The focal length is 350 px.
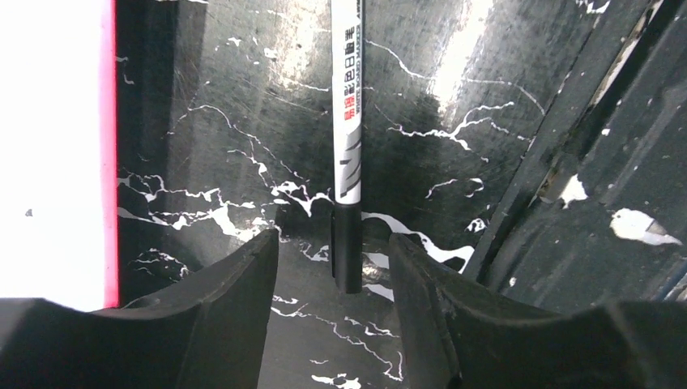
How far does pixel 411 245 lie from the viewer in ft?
0.411

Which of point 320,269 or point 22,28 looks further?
point 320,269

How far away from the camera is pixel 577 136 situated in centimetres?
13.0

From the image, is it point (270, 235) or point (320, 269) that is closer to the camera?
point (270, 235)

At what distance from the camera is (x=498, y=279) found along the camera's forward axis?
0.514 feet

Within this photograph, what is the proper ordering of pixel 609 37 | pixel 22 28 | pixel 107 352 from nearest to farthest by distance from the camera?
pixel 107 352
pixel 22 28
pixel 609 37

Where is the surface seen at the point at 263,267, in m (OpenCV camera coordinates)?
(-0.025, 0.024, 0.119)

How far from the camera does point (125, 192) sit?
0.507 ft

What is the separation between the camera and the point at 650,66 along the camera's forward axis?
0.120 meters

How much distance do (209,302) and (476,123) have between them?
0.359 feet

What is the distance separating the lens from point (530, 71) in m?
0.122

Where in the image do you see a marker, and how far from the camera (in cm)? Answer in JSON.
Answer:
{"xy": [348, 121], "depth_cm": 12.5}

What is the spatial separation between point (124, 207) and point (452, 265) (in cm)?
14.9

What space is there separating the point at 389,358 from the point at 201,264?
10.4 cm

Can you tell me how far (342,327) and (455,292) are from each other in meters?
0.102

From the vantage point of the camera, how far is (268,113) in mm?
136

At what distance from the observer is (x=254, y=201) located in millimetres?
150

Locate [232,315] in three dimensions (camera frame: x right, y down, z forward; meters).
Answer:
(-0.026, 0.029, 0.086)
